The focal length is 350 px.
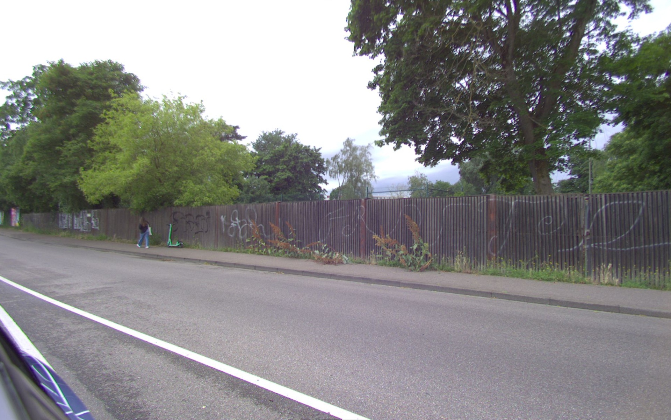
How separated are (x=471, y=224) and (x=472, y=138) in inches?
328

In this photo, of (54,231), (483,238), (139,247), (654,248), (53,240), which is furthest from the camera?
(54,231)

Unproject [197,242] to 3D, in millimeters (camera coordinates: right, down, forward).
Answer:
(-6506, 1606, 17063)

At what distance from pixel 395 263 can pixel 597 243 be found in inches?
193

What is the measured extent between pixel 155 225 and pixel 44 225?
2359cm

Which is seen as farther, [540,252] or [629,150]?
[629,150]

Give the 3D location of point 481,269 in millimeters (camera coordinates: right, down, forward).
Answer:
(4036, 1580, 9323)

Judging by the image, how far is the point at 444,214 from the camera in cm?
1002

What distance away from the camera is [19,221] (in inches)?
1612

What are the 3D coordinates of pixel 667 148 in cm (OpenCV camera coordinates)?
(1976, -344, 2045)

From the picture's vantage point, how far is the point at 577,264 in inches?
322

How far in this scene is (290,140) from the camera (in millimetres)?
70916

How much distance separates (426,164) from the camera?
1922 centimetres

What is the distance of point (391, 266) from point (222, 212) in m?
8.97

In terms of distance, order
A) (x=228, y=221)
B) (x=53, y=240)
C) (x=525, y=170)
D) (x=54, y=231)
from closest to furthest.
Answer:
(x=228, y=221) < (x=525, y=170) < (x=53, y=240) < (x=54, y=231)

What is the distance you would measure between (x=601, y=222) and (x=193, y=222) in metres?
16.2

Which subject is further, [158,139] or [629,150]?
[629,150]

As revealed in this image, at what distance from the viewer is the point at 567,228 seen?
8212mm

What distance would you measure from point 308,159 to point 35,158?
167ft

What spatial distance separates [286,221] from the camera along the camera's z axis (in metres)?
13.6

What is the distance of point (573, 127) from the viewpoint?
41.9 feet

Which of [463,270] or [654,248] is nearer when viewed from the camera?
[654,248]

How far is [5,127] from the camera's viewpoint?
28.9 m
